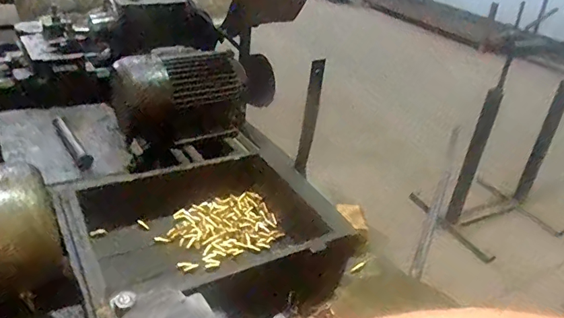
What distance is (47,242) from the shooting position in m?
0.56

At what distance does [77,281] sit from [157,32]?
842 mm

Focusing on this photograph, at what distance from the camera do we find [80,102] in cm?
105.1

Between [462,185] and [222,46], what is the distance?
145.0 cm

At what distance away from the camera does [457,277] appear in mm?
2185

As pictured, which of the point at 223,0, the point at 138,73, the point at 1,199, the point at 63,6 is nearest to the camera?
the point at 1,199

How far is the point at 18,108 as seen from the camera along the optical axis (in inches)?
40.68

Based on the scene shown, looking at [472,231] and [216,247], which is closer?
[216,247]

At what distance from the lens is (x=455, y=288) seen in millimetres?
2165

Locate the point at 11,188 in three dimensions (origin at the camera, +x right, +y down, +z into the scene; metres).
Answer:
(-0.336, 0.037, 0.563)

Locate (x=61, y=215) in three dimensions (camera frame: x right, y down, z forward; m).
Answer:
(-0.348, 0.090, 0.716)

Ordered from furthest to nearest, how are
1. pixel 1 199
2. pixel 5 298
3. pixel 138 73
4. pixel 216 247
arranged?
pixel 138 73 → pixel 216 247 → pixel 5 298 → pixel 1 199

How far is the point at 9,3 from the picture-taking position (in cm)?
233.8

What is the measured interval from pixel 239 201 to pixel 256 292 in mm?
217

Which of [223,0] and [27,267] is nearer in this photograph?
[27,267]

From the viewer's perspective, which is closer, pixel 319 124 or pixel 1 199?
pixel 1 199

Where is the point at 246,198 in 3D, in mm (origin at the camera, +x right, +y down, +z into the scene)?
(-73, 82, 940)

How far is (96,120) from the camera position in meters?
0.99

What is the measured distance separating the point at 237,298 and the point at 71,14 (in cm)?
219.1

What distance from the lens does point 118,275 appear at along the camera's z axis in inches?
30.37

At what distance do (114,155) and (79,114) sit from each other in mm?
175

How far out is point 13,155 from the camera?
2.821ft

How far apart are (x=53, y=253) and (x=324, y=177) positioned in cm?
203.7
